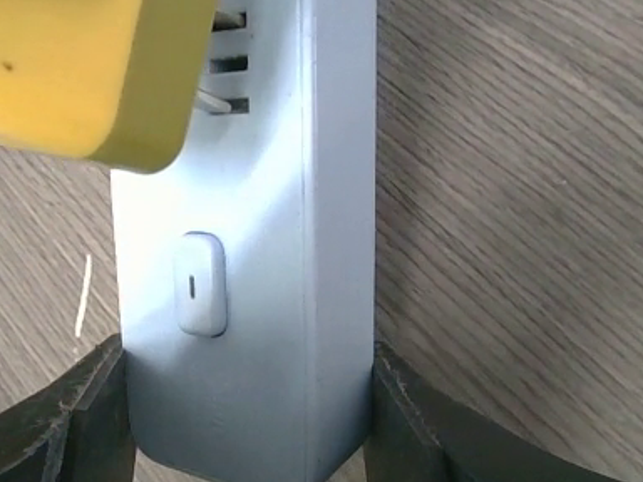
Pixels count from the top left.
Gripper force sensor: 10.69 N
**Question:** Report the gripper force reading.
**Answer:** The gripper force reading is 10.69 N.

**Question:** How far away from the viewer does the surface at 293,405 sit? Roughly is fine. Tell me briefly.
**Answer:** 11 cm, roughly.

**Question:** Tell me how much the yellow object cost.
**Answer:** I can't tell its price from a photo.

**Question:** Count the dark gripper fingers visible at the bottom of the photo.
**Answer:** There are two dark gripper fingers.

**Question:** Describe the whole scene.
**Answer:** Two dark gripper fingers are on either side of a white object that has dark slots and a small raised oblong part on its face. A yellow block with metal prongs is at the upper left, next to the slots. Behind them is a grey-brown surface with a wood-grain pattern.

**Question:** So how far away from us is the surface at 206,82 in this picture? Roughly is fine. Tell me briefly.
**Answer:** Its depth is about 11 cm.

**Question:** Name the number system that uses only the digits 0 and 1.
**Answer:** Binary.

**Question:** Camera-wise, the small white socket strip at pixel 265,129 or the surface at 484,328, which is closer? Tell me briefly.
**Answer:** The small white socket strip at pixel 265,129, by the look of it.

